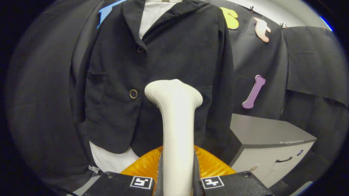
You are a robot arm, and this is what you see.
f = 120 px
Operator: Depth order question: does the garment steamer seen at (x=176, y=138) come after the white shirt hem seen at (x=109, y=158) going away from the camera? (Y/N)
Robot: N
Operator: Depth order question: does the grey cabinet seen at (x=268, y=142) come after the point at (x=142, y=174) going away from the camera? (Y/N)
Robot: Y
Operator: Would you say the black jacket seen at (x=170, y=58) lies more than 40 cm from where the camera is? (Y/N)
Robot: N
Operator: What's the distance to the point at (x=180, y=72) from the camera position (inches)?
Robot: 10.6 in
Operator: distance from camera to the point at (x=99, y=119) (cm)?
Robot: 27.3 cm
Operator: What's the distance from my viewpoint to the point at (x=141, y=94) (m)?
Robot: 0.267 m
